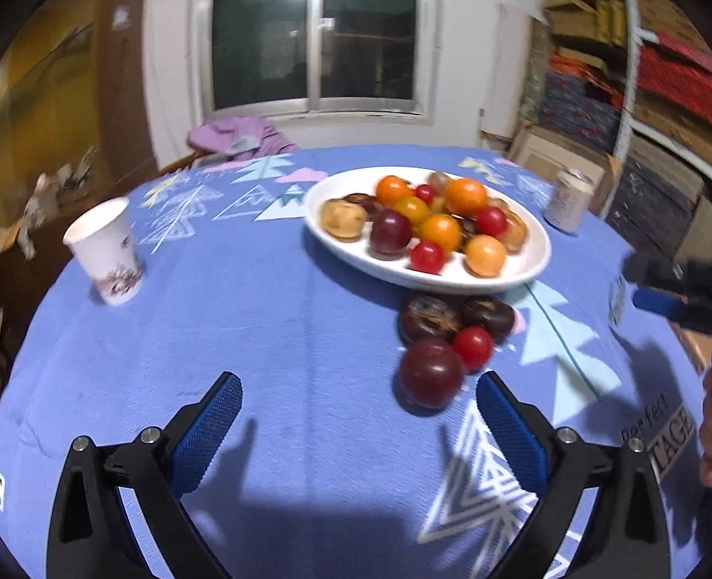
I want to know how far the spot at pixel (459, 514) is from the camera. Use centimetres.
11 centimetres
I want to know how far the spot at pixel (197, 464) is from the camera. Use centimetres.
7 centimetres
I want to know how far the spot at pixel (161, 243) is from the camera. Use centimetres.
29 centimetres
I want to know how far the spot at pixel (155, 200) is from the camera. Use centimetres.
38 centimetres
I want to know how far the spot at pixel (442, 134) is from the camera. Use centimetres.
130 centimetres
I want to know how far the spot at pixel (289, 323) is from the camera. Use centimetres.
20 centimetres
